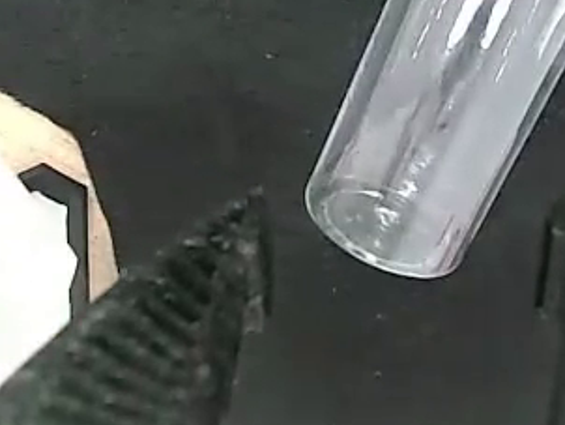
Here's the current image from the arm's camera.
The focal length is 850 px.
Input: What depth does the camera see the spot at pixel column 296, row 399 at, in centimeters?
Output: 26.5
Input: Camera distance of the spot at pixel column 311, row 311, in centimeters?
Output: 24.7
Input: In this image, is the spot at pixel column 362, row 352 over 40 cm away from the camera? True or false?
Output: False
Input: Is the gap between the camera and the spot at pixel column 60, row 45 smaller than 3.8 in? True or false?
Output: False
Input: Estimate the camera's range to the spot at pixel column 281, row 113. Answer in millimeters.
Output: 214
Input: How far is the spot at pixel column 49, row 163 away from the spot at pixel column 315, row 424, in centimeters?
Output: 11.5
